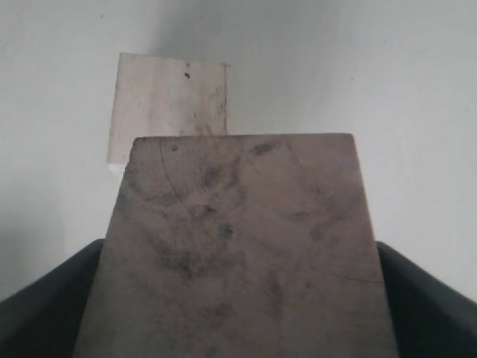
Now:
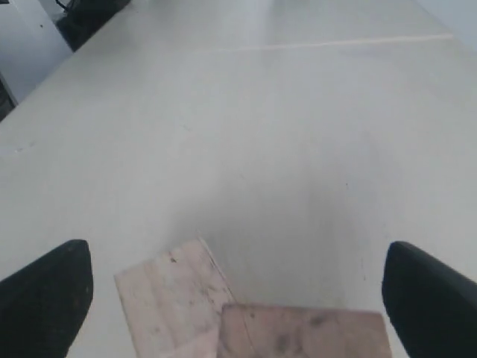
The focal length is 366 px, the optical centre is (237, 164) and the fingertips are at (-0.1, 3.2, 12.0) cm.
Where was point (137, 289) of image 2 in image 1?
[137, 85]
